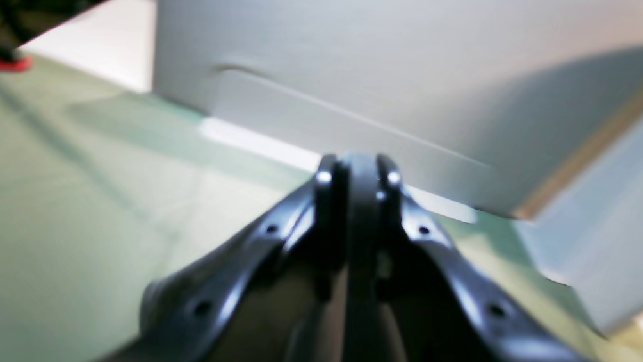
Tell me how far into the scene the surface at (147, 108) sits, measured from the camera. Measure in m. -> about 0.599m
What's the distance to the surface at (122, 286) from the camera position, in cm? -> about 35.8cm
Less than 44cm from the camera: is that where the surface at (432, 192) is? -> no
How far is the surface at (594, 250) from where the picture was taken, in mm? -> about 577mm
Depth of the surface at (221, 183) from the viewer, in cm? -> about 52.0cm
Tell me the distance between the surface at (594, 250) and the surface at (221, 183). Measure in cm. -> about 64.6cm
